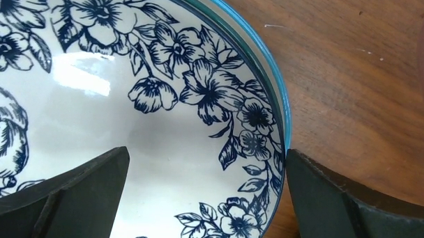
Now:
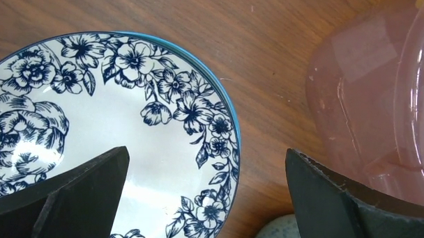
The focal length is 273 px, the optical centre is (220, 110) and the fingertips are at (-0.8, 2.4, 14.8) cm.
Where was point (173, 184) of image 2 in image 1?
[187, 187]
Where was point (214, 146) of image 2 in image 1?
[246, 142]
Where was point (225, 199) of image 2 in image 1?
[260, 214]
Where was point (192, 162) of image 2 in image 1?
[214, 161]
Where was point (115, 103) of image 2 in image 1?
[87, 81]
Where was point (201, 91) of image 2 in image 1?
[222, 61]
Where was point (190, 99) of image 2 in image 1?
[205, 72]
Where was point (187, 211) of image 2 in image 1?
[208, 220]
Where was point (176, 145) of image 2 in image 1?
[188, 138]
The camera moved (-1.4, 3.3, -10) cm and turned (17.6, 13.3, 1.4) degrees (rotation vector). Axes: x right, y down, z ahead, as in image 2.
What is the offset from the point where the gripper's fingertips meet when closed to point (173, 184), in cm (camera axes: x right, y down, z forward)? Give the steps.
In image 1: (187, 187)
Lens distortion: small
Without the rotation = (187, 187) rotated by (-17.6, -13.3, -1.4) degrees = (112, 301)
Parallax in y = 301 - 184 = 117 px
Pixels from centre = 301 - 110 = 191 px
Depth = (focal length · move down - pixels from centre · move ahead) / parallax = (273 · 3.3 - 191 · (-10)) / 117 = (900.9 - (-1910)) / 117 = 2810.9 / 117 = 24.0 cm
Right of the camera = (x - centre x) · depth / focal length = (173 - 220) · 24.0 / 273 = -4.1 cm
Down from the camera = (y - centre y) · depth / focal length = (184 - 110) · 24.0 / 273 = 6.5 cm
From the fingertips = (right, down, depth) - fingertips = (-4.1, 6.5, 24.0) - (-0.8, 2.4, 14.8) = (-3.3, 4.1, 9.2) cm
Is that point where the fingertips would close? no
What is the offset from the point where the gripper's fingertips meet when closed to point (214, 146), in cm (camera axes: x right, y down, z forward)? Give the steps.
In image 1: (246, 142)
Lens distortion: small
Without the rotation = (246, 142) rotated by (-17.6, -13.3, -1.4) degrees = (183, 234)
Parallax in y = 234 - 146 = 88 px
Pixels from centre = 234 - 110 = 124 px
Depth = (focal length · move down - pixels from centre · move ahead) / parallax = (273 · 3.3 - 124 · (-10)) / 88 = (900.9 - (-1240)) / 88 = 2140.9 / 88 = 24.3 cm
Right of the camera = (x - centre x) · depth / focal length = (214 - 220) · 24.3 / 273 = -0.5 cm
Down from the camera = (y - centre y) · depth / focal length = (146 - 110) · 24.3 / 273 = 3.2 cm
From the fingertips = (right, down, depth) - fingertips = (-0.5, 3.2, 24.3) - (-0.8, 2.4, 14.8) = (0.3, 0.8, 9.5) cm
Is that point where the fingertips would close? no
